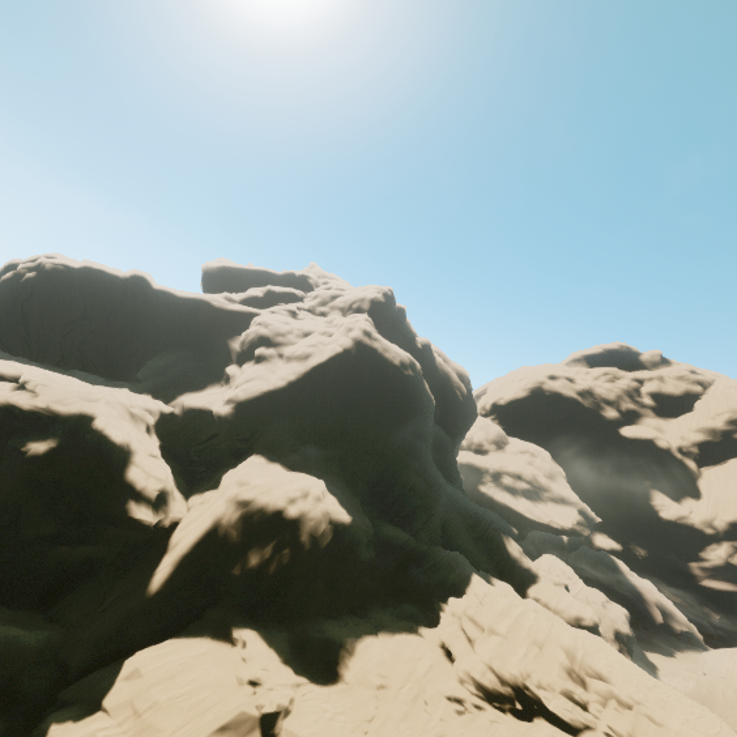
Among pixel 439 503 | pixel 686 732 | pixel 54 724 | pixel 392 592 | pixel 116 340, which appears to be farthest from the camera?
pixel 116 340

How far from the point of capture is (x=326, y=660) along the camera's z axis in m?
22.2

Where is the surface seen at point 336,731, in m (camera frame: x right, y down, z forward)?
(-1.36, 15.49, 18.06)

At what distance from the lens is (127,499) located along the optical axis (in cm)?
2312

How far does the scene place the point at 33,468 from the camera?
22456 mm

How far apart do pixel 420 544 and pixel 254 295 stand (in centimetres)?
3503

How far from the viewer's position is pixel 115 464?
23.4 m

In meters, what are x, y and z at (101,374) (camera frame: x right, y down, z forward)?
(-28.11, 0.62, 44.11)

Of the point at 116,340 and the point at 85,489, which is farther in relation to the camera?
the point at 116,340

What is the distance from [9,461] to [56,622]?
938 centimetres

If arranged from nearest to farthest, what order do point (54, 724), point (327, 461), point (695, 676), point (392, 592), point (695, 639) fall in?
point (54, 724) < point (392, 592) < point (327, 461) < point (695, 676) < point (695, 639)

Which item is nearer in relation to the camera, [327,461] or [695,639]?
[327,461]

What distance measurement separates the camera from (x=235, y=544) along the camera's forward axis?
976 inches

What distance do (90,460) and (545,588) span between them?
1724 inches

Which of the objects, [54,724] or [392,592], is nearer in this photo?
[54,724]

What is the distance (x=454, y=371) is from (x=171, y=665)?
59.8 metres

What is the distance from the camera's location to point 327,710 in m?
19.1

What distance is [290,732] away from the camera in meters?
17.5

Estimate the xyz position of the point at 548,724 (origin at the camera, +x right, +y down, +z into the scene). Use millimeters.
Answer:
(8377, 16591, 19666)

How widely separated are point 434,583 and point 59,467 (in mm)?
25677

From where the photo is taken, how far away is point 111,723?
16742mm

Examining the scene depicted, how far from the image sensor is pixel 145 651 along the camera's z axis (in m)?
19.7

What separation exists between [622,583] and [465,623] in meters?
70.2
